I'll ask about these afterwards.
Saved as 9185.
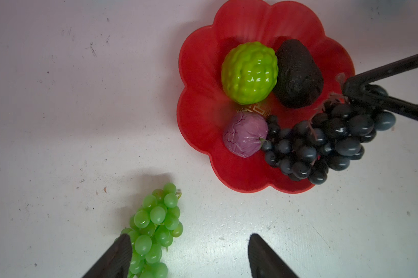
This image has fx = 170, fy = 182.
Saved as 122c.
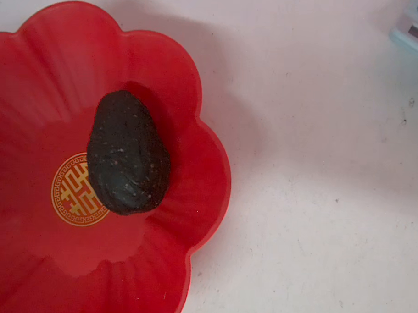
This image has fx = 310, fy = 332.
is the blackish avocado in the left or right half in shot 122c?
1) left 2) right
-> 1)
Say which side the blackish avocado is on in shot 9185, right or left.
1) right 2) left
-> 1)
